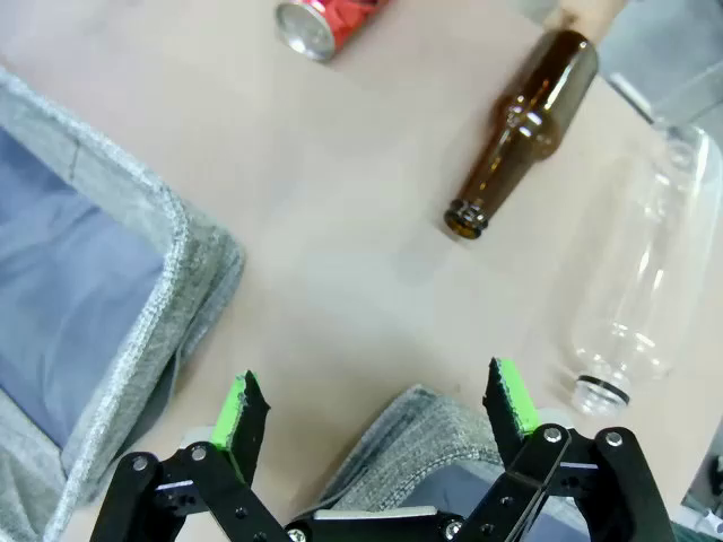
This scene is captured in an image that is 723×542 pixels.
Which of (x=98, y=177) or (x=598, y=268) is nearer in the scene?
(x=98, y=177)

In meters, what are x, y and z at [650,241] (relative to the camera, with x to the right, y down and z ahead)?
(0.247, -0.033, 0.293)

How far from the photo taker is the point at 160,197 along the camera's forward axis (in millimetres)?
146

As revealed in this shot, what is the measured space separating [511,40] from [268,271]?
274 millimetres

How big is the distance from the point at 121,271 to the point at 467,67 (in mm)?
287

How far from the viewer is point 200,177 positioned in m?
0.25

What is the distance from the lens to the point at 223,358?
9.42 inches

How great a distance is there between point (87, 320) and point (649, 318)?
421 mm

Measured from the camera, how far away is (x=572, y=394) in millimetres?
267

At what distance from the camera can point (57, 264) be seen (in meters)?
0.23

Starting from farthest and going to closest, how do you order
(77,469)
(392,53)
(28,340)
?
(392,53) > (28,340) > (77,469)

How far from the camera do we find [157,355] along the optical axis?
16.7 cm

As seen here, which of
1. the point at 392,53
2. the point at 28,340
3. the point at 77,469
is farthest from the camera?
the point at 392,53

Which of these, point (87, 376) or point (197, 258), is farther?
point (87, 376)

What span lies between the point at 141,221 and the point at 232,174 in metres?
0.07

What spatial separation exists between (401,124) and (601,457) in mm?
242

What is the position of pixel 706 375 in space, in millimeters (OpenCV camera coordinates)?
(336, 94, 293)

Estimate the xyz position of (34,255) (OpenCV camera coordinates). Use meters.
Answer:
(-0.228, -0.016, 0.222)

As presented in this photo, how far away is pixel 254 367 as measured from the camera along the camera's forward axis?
0.24 meters

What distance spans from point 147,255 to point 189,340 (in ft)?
0.20

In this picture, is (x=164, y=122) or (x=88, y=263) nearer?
(x=88, y=263)

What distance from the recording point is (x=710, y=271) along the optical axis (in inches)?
11.99

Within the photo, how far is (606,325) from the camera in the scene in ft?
0.91
